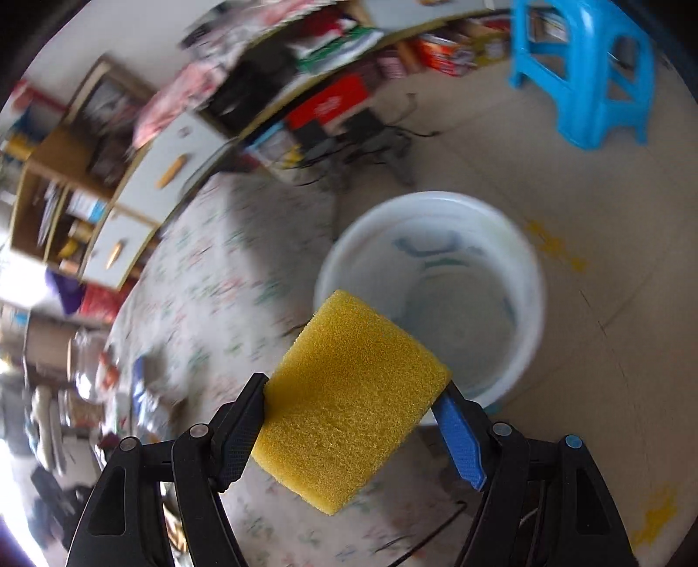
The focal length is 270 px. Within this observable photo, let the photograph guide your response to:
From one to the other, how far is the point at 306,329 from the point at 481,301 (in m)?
0.287

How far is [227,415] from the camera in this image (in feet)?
0.251

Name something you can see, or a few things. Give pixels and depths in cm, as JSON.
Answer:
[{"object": "yellow sponge", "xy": [349, 410], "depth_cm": 9.4}, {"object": "white bin", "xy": [432, 199], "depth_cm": 21.1}]

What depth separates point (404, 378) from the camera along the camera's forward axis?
0.096 m

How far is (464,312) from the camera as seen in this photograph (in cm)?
33.8

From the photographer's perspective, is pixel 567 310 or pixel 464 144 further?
pixel 464 144

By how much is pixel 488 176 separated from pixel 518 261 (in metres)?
0.451

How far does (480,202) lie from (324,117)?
2.625 ft

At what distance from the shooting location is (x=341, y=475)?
0.088 metres

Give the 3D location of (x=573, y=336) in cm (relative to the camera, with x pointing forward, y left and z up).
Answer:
(36.8, -41.2, -5.4)

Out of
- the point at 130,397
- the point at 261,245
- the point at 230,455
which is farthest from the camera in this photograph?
the point at 130,397

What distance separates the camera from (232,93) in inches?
19.77

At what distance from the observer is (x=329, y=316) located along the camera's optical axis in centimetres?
10.6

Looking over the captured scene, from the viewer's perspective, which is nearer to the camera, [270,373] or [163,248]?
[270,373]

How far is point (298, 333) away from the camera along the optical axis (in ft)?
0.766

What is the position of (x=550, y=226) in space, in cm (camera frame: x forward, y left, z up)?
(42.3, -41.2, 16.6)

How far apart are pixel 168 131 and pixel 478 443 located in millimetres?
848

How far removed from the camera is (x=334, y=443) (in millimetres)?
91
